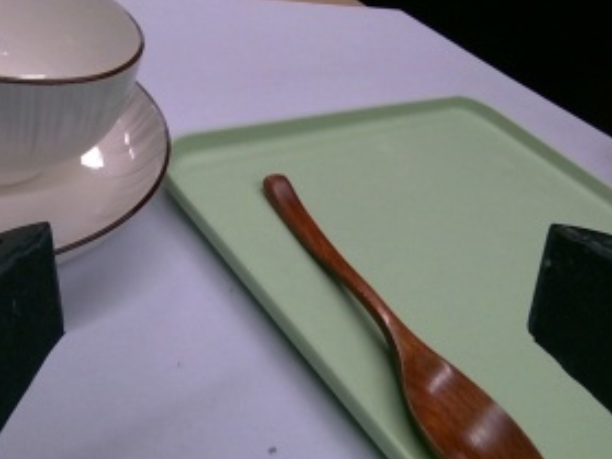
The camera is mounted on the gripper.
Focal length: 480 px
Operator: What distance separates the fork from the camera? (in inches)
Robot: I can't tell, because I don't see any fork.
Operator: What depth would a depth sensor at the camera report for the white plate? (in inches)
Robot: By my estimate, the white plate is 8.3 in from the camera.
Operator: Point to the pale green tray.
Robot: (463, 187)
